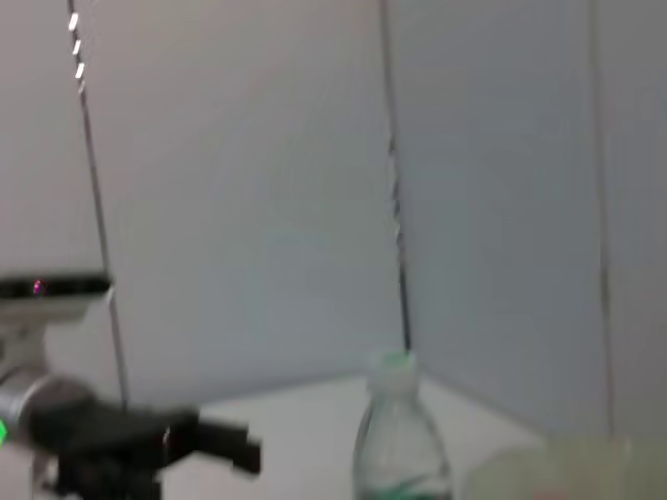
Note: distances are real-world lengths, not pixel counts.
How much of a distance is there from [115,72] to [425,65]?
1.278 ft

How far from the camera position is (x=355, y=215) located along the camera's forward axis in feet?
3.00

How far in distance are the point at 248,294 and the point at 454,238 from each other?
0.29 metres

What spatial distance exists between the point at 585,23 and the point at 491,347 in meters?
0.37

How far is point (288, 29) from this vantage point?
0.85 metres

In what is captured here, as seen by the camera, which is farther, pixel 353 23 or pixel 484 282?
pixel 353 23

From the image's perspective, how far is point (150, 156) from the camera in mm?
820

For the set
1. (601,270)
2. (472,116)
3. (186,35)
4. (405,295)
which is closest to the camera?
(601,270)

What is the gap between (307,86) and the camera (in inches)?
34.32

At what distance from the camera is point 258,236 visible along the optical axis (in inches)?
34.46

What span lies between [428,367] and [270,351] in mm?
230

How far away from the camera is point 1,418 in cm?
40.2

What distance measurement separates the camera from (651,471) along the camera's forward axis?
1.631 feet

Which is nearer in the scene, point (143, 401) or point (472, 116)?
point (472, 116)

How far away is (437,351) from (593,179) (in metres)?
0.39

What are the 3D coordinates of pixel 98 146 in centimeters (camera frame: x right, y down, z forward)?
(-30.4, -13.2, 80.0)

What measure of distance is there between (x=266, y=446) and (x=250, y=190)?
345 mm

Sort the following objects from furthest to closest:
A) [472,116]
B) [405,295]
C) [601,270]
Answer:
[405,295] → [472,116] → [601,270]

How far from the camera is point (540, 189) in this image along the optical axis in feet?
2.07

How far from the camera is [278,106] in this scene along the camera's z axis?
2.832ft

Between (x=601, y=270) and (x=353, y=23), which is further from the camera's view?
(x=353, y=23)

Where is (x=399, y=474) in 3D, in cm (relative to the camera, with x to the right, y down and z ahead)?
(3.4, 12.8, 36.5)

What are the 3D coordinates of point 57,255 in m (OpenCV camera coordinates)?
(-0.356, 0.005, 0.802)
